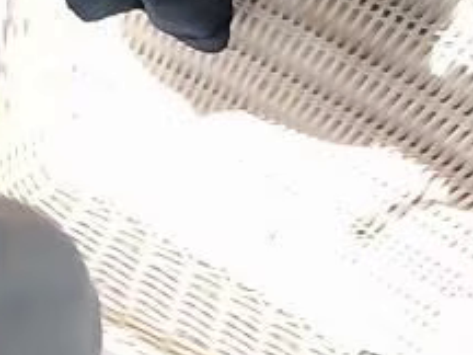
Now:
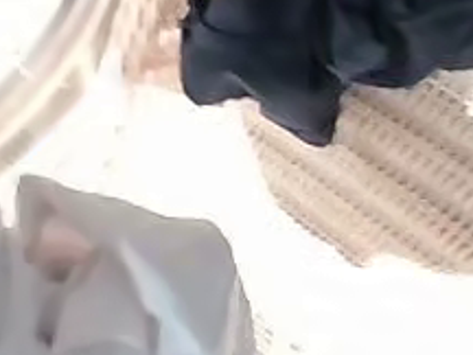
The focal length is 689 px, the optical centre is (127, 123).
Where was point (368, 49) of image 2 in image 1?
out of view
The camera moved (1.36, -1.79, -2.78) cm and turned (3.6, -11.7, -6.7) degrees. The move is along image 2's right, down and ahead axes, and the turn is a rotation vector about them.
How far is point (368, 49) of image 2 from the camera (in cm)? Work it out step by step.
In image 1: out of view, so can't triangulate
Depth by eye ≈ 26.9 cm
